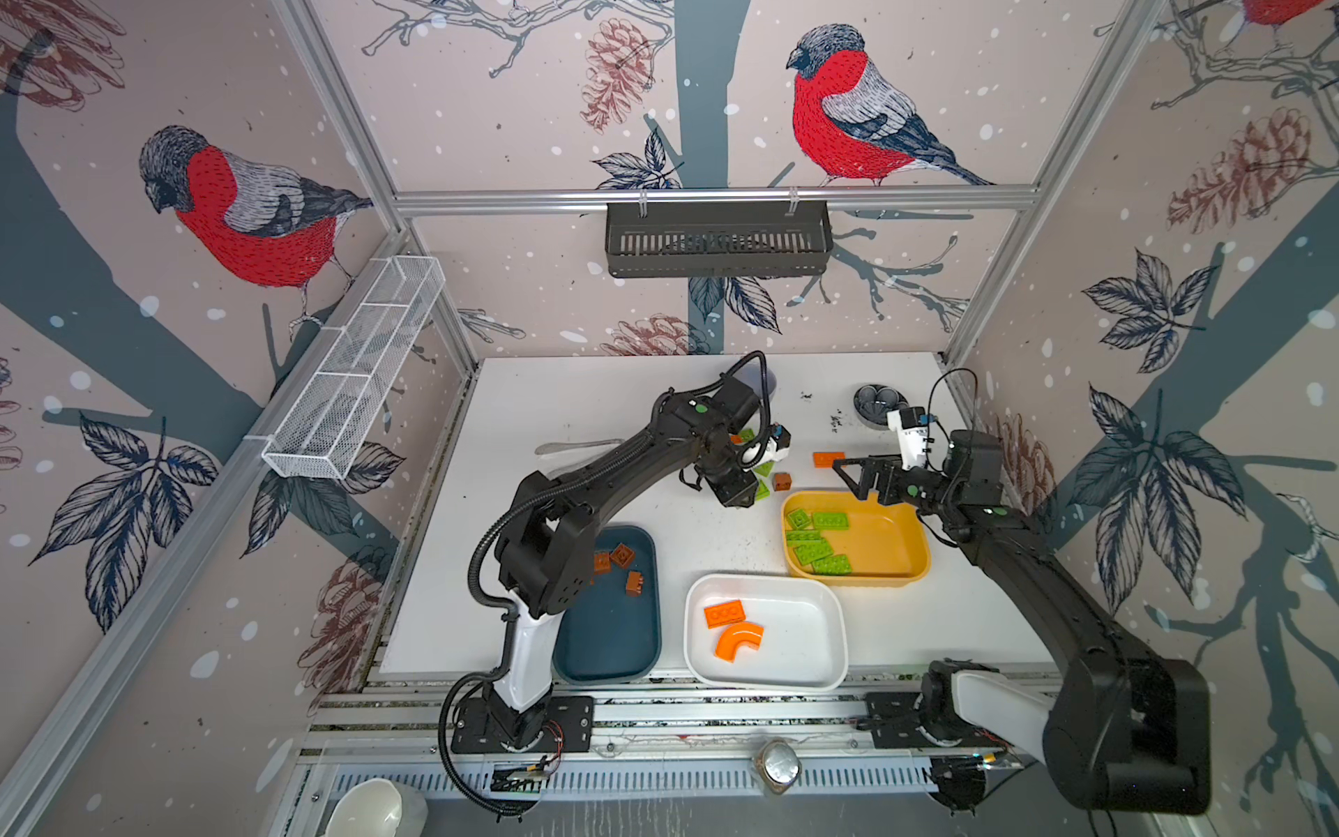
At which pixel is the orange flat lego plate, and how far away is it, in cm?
(730, 611), 84.9 cm
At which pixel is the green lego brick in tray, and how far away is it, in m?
(810, 551), 0.908 m
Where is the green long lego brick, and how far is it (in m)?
(840, 563), 0.898 m
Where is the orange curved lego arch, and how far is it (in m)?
(748, 633), 0.827 m
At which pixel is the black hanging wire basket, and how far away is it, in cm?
(661, 240), 110.4 cm
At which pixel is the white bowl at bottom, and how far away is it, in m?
(361, 806), 0.611 m
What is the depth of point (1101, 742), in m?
0.40
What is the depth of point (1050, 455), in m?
0.95
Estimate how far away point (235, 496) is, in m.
0.60
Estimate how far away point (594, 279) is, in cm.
112.6
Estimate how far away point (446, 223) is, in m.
1.03
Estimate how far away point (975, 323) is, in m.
1.20
